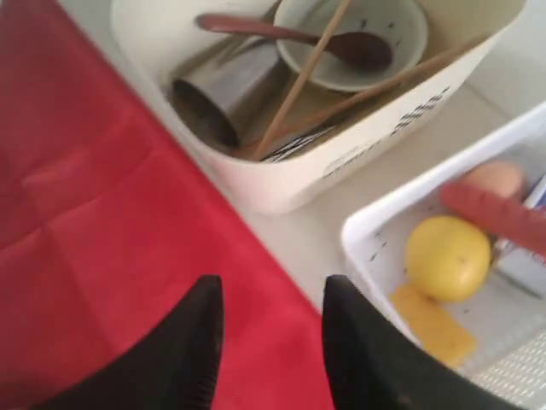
1. distance from camera to the surface at [386, 271] (mm)?
339 mm
2. how far away is the surface at [500, 125] from the camera in this shot
I need it in mm.
380 mm
3. Between the surface at [29, 199] and the surface at [500, 125], how far is it (mm)?
424 mm
4. Can you estimate how far the surface at [104, 200] is from the surface at [261, 96] (mm)?
165 mm
5. Q: distance between the surface at [28, 283] and the surface at [386, 271] (mm)?
294 mm
6. what depth is the surface at [90, 292] at
I need it in mm.
347 mm
